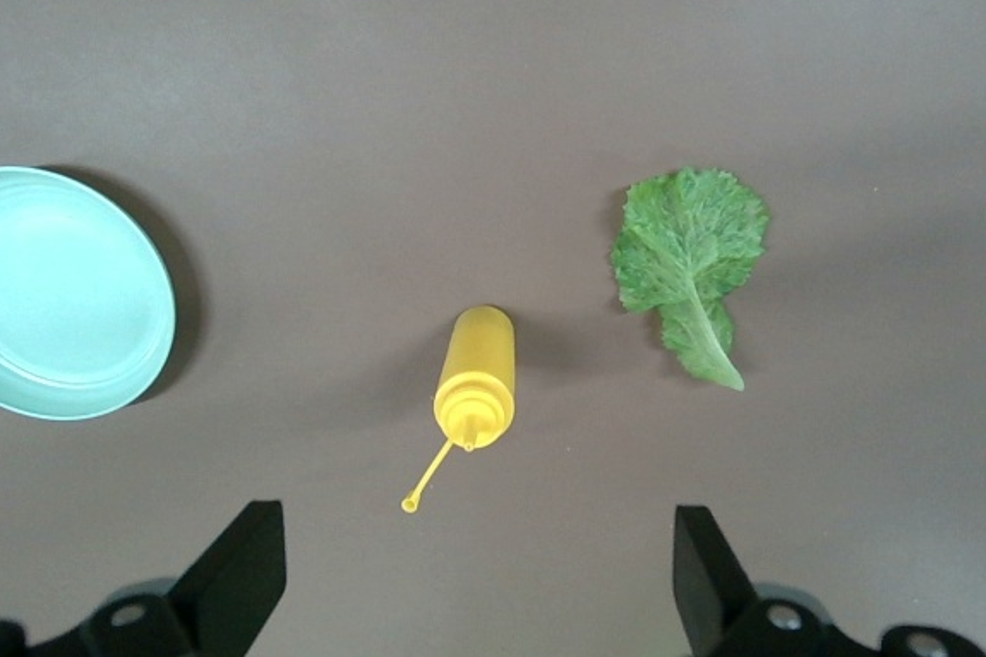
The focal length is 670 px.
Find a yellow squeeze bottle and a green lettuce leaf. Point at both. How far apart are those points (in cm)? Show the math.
Yellow squeeze bottle: at (474, 403), depth: about 38.1 cm
Green lettuce leaf: at (686, 246), depth: about 48.5 cm
Gap across the image: about 17.5 cm
Depth gap = 48.5 - 38.1 = 10.4 cm
Distance = sqrt(gap across the image^2 + depth gap^2) = sqrt(17.5^2 + 10.4^2) = 20.4 cm
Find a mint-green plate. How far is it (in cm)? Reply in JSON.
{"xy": [72, 283], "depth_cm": 50.9}
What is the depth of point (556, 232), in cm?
50.5
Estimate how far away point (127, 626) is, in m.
0.10
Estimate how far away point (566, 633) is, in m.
0.61
